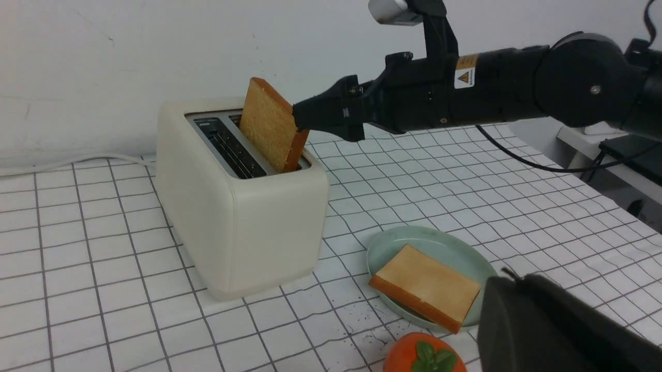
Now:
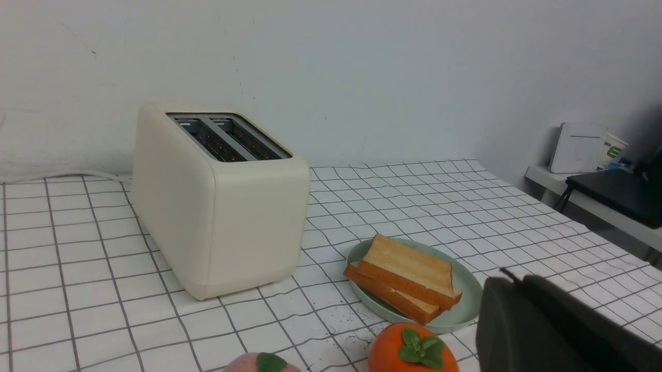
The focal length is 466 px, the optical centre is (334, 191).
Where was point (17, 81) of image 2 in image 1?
[37, 72]
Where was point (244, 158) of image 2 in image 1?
[262, 170]
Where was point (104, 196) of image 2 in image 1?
[130, 183]
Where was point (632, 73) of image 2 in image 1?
out of view
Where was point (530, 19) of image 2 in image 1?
out of view
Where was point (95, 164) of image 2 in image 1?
[120, 147]
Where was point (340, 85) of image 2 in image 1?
[364, 58]
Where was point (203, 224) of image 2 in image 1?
[224, 238]
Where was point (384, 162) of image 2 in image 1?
hidden
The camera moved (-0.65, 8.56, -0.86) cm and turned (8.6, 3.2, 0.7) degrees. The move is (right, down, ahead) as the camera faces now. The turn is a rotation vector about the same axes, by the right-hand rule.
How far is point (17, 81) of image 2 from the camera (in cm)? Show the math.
Same point in image 1: (37, 72)
Lens distortion: small
Corrected for the turn = (37, 72) rotated by (-8.6, -3.2, -0.7) degrees = (7, 145)
Parallax in y = 145 − 81 = 64 px
Pixels from centre = 145 − 191 = -46 px
Depth = (focal length × move down − pixels from centre × move ahead) ÷ parallax = (466 × 8.56 − (-46) × (-0.86)) ÷ 64 = (3988.96 − 39.56) ÷ 64 = 3949.4 ÷ 64 = 61.7 cm
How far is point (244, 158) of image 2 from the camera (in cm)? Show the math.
Same point in image 1: (262, 170)
Lens distortion: small
Corrected for the turn = (262, 170) rotated by (-8.6, -3.2, -0.7) degrees = (235, 241)
Parallax in y = 241 − 158 = 83 px
Pixels from centre = 241 − 191 = 50 px
Depth = (focal length × move down − pixels from centre × move ahead) ÷ parallax = (466 × 8.56 − 50 × (-0.86)) ÷ 83 = (3988.96 − (-43)) ÷ 83 = 4031.96 ÷ 83 = 48.6 cm
